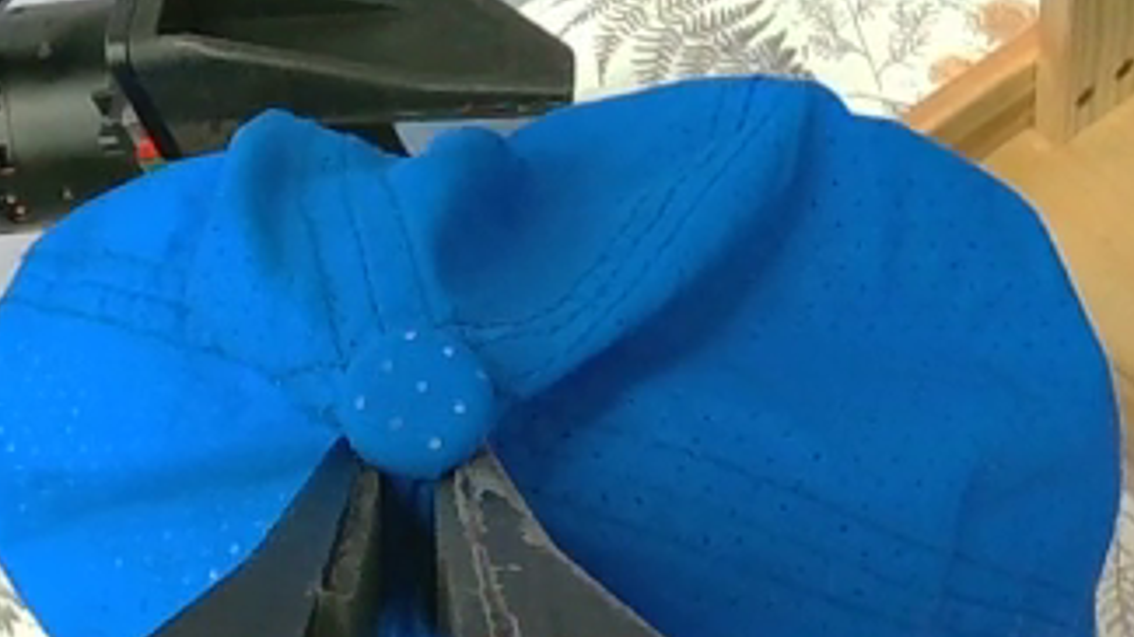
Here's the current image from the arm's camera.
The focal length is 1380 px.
<question>Would a person carrying the top button over to the blue hat have to move it toward the right or the left side of the photo?</question>
<answer>Right.</answer>
<question>Is the width of the top button under 3 centimetres?</question>
<answer>Yes.</answer>
